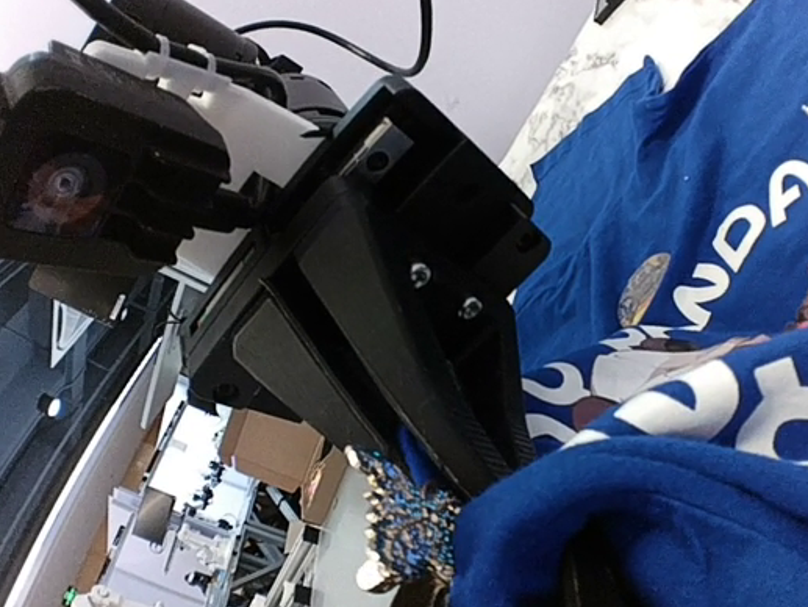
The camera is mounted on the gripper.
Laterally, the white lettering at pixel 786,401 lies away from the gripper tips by 52 millimetres right.
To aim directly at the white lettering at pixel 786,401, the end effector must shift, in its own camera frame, up.
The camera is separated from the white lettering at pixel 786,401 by 82 millimetres.
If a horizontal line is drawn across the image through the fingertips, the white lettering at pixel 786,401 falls above it.
